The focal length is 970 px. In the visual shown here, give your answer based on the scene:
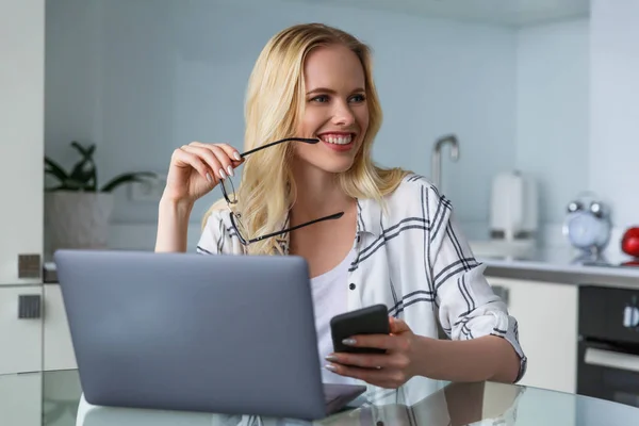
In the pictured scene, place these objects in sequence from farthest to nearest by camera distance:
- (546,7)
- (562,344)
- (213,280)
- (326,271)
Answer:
(546,7)
(562,344)
(326,271)
(213,280)

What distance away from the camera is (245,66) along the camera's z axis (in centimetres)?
359

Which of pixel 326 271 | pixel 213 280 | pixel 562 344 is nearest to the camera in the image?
pixel 213 280

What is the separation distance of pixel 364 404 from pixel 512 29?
10.9 ft

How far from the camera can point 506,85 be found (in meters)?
4.31

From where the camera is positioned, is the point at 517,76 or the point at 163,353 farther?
the point at 517,76

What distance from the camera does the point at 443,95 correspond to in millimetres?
4102

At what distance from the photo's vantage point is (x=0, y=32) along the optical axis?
2.67m

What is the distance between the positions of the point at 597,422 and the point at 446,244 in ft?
2.10

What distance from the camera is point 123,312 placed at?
42.9 inches

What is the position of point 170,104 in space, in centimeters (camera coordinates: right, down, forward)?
(-52, -38, 342)

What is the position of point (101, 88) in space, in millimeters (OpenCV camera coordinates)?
(-736, -419, 3283)

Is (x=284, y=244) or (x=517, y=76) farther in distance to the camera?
(x=517, y=76)

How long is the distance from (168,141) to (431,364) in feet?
7.30

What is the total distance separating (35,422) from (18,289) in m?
1.56

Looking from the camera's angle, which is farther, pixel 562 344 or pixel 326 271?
pixel 562 344

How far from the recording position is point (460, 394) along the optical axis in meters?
1.34

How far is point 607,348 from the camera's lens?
287cm

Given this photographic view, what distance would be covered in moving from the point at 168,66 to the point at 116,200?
509mm

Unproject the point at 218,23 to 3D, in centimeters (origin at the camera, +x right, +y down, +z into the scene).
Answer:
(-36, -68, 351)

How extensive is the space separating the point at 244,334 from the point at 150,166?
2437mm

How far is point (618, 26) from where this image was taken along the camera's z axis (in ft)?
11.2

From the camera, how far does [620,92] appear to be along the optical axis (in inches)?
134
